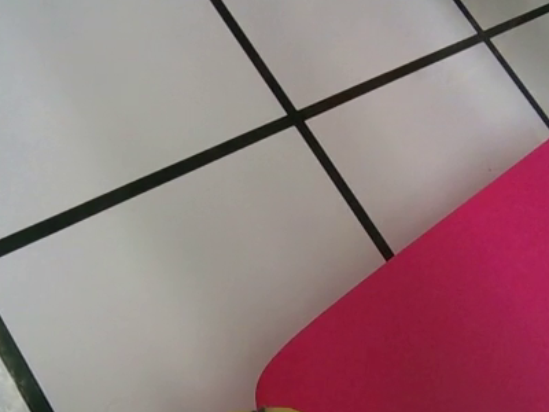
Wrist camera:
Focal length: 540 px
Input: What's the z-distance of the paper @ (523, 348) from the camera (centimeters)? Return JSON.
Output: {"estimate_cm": 13.9}
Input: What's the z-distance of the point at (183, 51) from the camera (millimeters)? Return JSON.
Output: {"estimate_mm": 162}
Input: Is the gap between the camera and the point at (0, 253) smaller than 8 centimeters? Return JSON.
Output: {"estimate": false}
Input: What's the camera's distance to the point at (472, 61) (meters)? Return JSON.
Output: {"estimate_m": 0.212}
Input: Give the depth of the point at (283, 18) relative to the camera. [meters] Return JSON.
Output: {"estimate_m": 0.183}
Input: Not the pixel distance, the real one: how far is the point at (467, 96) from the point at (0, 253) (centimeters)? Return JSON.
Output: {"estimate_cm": 16.3}
